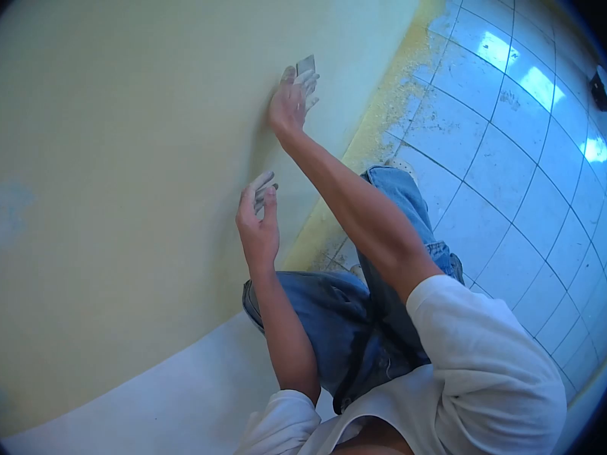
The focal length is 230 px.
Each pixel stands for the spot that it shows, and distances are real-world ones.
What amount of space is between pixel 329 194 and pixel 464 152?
30.21 inches

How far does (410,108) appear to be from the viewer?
0.793 metres

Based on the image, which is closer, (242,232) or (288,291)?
(242,232)

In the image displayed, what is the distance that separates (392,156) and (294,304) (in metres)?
0.719

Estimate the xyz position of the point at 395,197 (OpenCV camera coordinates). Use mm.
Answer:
(150, -48, 356)

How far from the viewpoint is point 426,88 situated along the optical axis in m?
0.743

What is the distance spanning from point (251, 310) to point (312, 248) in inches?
25.62

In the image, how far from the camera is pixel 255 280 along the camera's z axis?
0.379m

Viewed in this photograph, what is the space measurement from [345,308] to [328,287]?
0.070m

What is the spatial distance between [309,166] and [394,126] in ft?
2.255

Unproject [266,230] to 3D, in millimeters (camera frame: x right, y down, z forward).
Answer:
(-59, 6, 371)

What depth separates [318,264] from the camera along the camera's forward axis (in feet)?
3.513

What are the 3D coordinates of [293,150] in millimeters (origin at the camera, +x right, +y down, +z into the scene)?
(-15, -125, 365)

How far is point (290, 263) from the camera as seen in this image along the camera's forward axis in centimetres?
113.2

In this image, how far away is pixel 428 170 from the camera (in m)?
0.812

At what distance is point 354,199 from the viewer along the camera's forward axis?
30.7 cm

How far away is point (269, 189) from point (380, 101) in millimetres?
753

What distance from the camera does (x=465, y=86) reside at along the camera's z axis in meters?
0.656

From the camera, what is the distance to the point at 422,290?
21.7 centimetres
